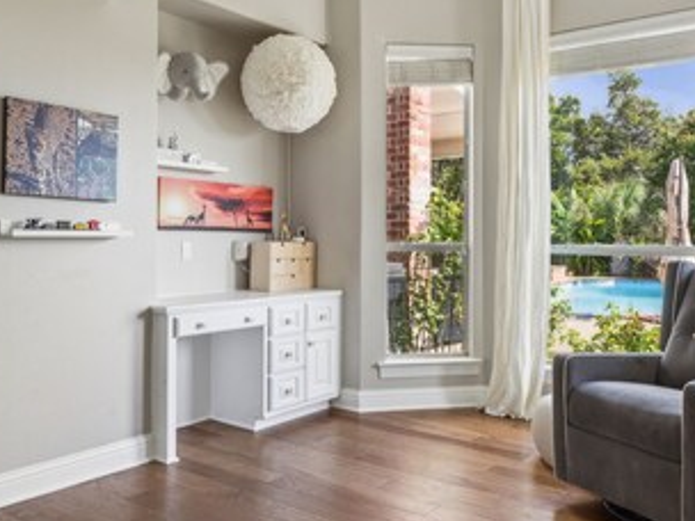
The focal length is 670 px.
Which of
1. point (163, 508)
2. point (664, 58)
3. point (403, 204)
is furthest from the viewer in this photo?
point (403, 204)

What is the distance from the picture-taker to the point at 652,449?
7.95 feet

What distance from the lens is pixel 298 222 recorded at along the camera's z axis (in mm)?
4606

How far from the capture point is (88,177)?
10.2 ft

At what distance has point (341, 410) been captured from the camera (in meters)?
4.36

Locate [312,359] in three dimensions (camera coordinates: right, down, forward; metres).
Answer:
(-0.21, 0.61, 4.15)

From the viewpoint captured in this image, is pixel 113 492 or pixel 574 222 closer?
pixel 113 492

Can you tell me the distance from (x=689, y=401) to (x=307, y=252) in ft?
8.64

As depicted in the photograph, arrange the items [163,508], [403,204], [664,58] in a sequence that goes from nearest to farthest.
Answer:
[163,508], [664,58], [403,204]

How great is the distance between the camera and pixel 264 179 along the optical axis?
449 cm

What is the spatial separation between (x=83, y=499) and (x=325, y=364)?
1.72 m

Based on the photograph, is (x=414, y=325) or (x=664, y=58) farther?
(x=414, y=325)

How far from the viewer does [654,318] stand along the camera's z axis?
395 cm

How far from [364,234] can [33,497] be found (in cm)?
233

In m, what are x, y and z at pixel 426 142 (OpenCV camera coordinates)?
(0.53, -0.79, 4.47)

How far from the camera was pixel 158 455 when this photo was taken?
3.37 meters

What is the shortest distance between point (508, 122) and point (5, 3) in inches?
109

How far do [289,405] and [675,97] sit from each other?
9.40 ft

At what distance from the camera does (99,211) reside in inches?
126

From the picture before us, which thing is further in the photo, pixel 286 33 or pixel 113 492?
pixel 286 33

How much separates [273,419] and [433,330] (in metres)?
1.22

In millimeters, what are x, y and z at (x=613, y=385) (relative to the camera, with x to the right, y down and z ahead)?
(1106, 516, 2772)

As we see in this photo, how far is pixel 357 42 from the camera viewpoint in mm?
4305
